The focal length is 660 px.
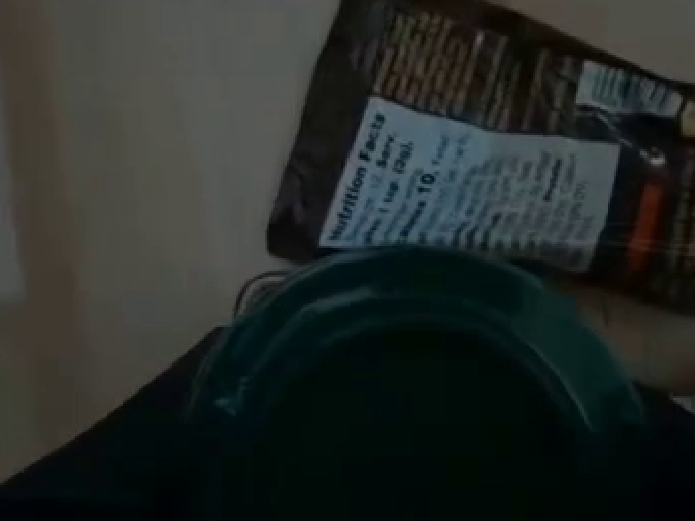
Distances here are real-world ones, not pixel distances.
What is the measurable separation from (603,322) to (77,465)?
13.4cm

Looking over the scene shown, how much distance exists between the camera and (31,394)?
170 millimetres

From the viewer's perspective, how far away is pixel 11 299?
17.1cm

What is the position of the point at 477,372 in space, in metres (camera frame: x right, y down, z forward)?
(0.014, 0.012, 0.070)

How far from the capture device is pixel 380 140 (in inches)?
6.34

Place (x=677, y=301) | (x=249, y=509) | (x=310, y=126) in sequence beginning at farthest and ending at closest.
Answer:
(x=310, y=126) > (x=677, y=301) > (x=249, y=509)

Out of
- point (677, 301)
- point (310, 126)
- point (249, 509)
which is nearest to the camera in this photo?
point (249, 509)

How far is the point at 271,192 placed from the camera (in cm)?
17.0

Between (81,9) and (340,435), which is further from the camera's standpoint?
(81,9)

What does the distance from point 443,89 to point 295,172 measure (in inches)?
1.64

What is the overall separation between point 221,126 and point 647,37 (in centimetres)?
11.3

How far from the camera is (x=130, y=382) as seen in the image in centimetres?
16.9

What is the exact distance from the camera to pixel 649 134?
147 millimetres

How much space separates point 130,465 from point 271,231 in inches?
4.22

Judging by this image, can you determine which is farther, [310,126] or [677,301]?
[310,126]

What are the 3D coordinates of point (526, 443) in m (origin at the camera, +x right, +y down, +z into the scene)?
(0.019, 0.019, 0.070)

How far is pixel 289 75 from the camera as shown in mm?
172

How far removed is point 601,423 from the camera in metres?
0.073

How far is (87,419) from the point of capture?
16.9 cm

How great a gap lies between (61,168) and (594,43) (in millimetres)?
144

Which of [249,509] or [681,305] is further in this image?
[681,305]

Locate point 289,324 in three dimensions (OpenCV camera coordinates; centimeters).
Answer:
(-0.6, 0.7, 7.1)

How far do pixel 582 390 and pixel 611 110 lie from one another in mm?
101
